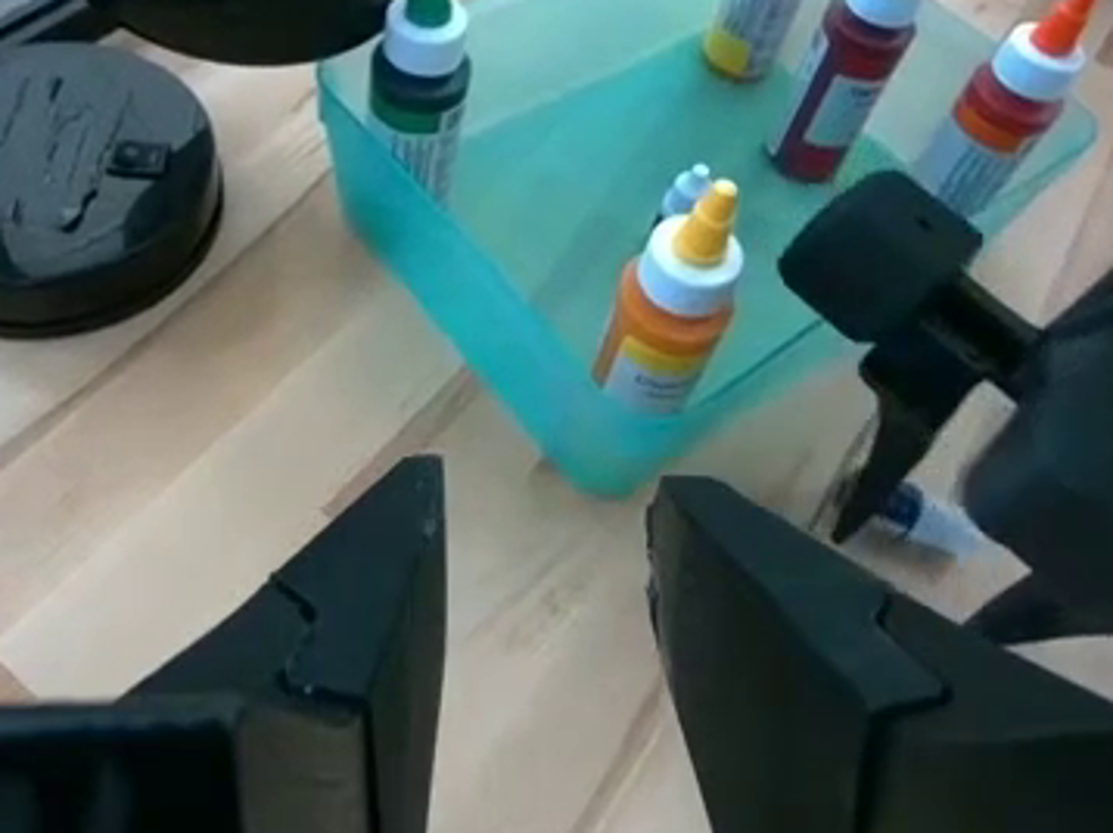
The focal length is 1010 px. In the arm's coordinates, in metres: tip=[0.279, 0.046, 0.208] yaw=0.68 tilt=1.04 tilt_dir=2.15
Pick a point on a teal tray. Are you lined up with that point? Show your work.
Teal tray: pixel (601, 107)
Where the gripper would land if lowered straight down: below the picture
Offset right in the picture ≈ 0.079 m
Offset up in the picture ≈ 0.311 m
Picture right, in the arm's axes = (cos(yaw), sin(yaw)) = (cos(0.68), sin(0.68)) = (0.778, 0.629)
Picture up, in the arm's axes = (-sin(yaw), cos(yaw)) = (-0.629, 0.778)
Move = offset right × picture right + offset up × picture up = 0.079 × (0.778, 0.629) + 0.311 × (-0.629, 0.778) = (-0.134, 0.292) m
Goal = tip + move = (0.279, 0.046) + (-0.134, 0.292) = (0.145, 0.338) m
Length of the move = √((-0.134)² + 0.292²) = 0.321 m
Lined up (within 0.02 m)? 0.321 ≥ 0.02, so no
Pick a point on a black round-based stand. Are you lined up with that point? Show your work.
Black round-based stand: pixel (41, 222)
Where the gripper would land if lowered straight down: below the picture
Offset right in the picture ≈ -0.133 m
Offset up in the picture ≈ 0.195 m
Picture right, in the arm's axes = (cos(yaw), sin(yaw)) = (cos(0.68), sin(0.68)) = (0.778, 0.629)
Picture up, in the arm's axes = (-sin(yaw), cos(yaw)) = (-0.629, 0.778)
Move = offset right × picture right + offset up × picture up = -0.133 × (0.778, 0.629) + 0.195 × (-0.629, 0.778) = (-0.226, 0.068) m
Goal = tip + move = (0.279, 0.046) + (-0.226, 0.068) = (0.053, 0.114) m
Length of the move = √((-0.226)² + 0.068²) = 0.236 m
Lined up (within 0.02 m)? 0.236 ≥ 0.02, so no
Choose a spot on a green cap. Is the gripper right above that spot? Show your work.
Green cap: pixel (430, 4)
Where the gripper would land if lowered straight down: below the picture
Offset right in the picture ≈ -0.009 m
Offset up in the picture ≈ 0.232 m
Picture right, in the arm's axes = (cos(yaw), sin(yaw)) = (cos(0.68), sin(0.68)) = (0.778, 0.629)
Picture up, in the arm's axes = (-sin(yaw), cos(yaw)) = (-0.629, 0.778)
Move = offset right × picture right + offset up × picture up = -0.009 × (0.778, 0.629) + 0.232 × (-0.629, 0.778) = (-0.153, 0.175) m
Goal = tip + move = (0.279, 0.046) + (-0.153, 0.175) = (0.126, 0.221) m
Length of the move = √((-0.153)² + 0.175²) = 0.232 m
Lined up (within 0.02 m)? 0.232 ≥ 0.02, so no
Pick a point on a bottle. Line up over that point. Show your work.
Bottle: pixel (865, 35)
Where the gripper would land if lowered straight down: below the picture
Offset right in the picture ≈ 0.159 m
Offset up in the picture ≈ 0.274 m
Picture right, in the arm's axes = (cos(yaw), sin(yaw)) = (cos(0.68), sin(0.68)) = (0.778, 0.629)
Picture up, in the arm's axes = (-sin(yaw), cos(yaw)) = (-0.629, 0.778)
Move = offset right × picture right + offset up × picture up = 0.159 × (0.778, 0.629) + 0.274 × (-0.629, 0.778) = (-0.049, 0.313) m
Goal = tip + move = (0.279, 0.046) + (-0.049, 0.313) = (0.230, 0.359) m
Length of the move = √((-0.049)² + 0.313²) = 0.317 m
Already lined up (within 0.02 m)? 0.317 ≥ 0.02, so no
